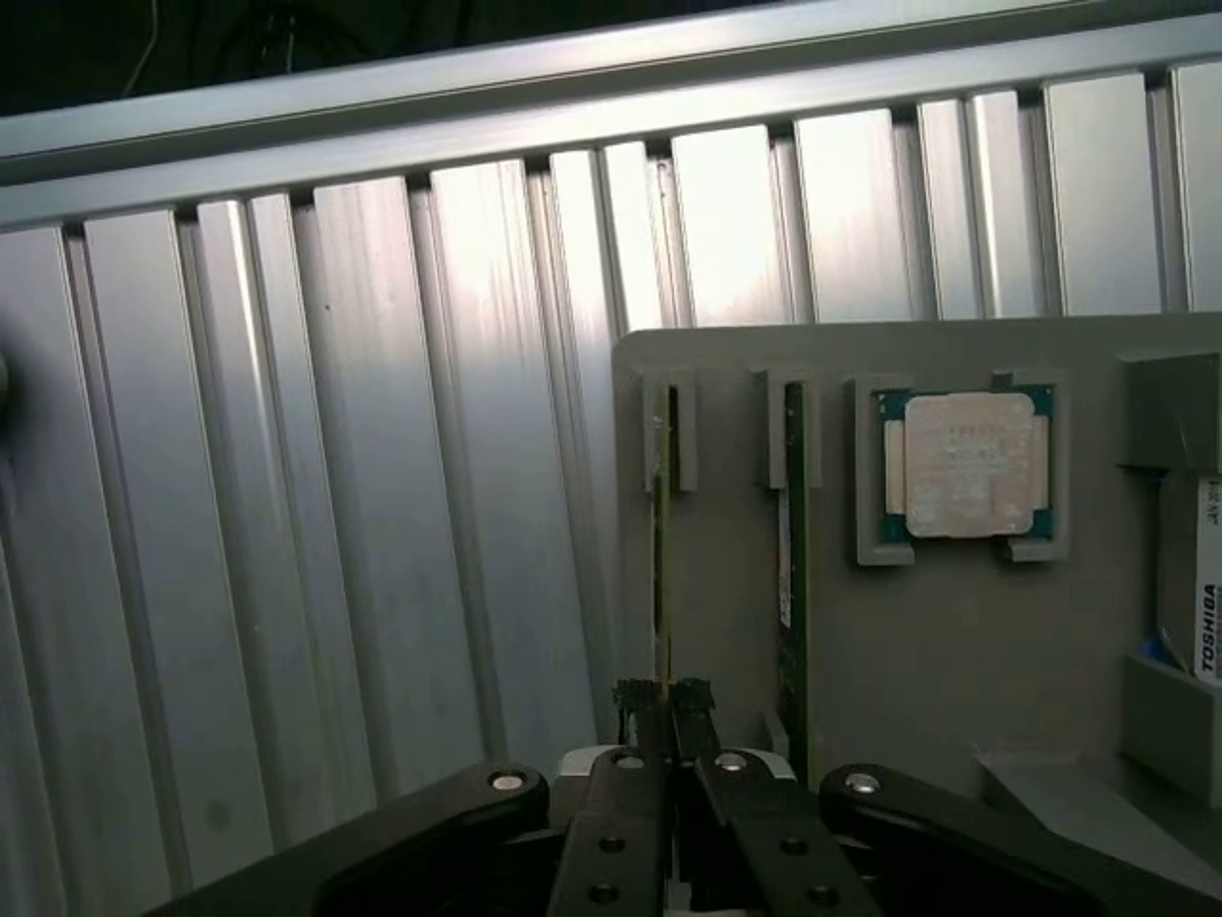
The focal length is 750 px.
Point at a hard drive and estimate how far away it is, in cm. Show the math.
Pixel: (1200, 595)
Edges: (1188, 472), (1188, 673)
Size in pixels = 673 - 472 = 201 px
True size: about 5.9 cm
Distance = focal length * true size / size in pixels = 750 * 5.9 / 201 = 22.0 cm
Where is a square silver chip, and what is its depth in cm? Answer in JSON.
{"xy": [963, 467], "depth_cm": 22.3}
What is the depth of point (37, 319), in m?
0.255
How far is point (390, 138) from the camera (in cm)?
24.8
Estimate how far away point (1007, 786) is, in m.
0.230
